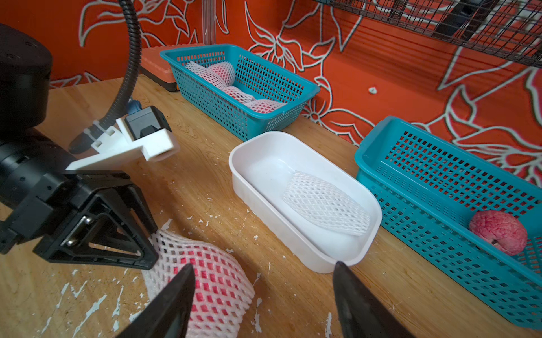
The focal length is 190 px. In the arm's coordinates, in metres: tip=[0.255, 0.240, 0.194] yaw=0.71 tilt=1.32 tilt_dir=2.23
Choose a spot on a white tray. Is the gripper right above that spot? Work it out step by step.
White tray: pixel (266, 160)
Spot straight below the gripper: (239, 331)
Gap right in the image: about 0.031 m
Gap up in the image: about 0.283 m
Image right, in the arm's axes = (cos(yaw), sin(yaw)) = (cos(0.71), sin(0.71)) = (0.758, 0.652)
Image up, in the arm's axes = (-sin(yaw), cos(yaw)) = (-0.652, 0.758)
Move = gap right * image right + gap up * image up = 0.031 * (0.758, 0.652) + 0.283 * (-0.652, 0.758) = (-0.161, 0.235) m
New position = tip + move = (0.255, 0.240) + (-0.161, 0.235) = (0.094, 0.475) m
Length of the move = sqrt((-0.161)^2 + 0.235^2) = 0.285 m
Lined up (within 0.02 m)? 0.285 >= 0.02, so no
